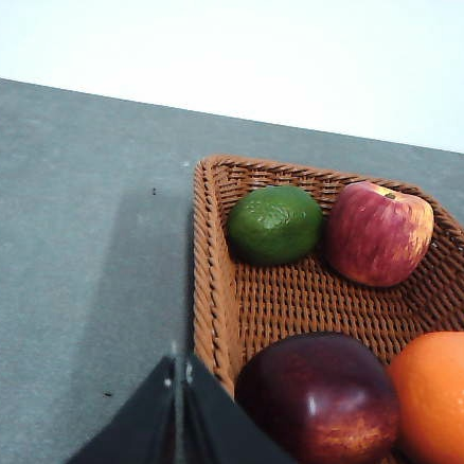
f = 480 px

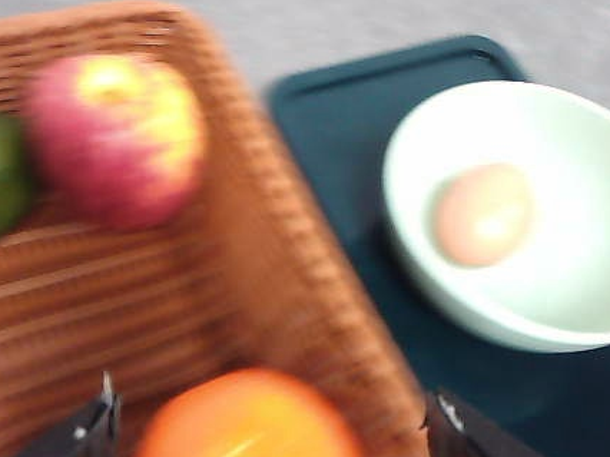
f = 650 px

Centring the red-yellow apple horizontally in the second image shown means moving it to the right.
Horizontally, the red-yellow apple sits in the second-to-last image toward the right.
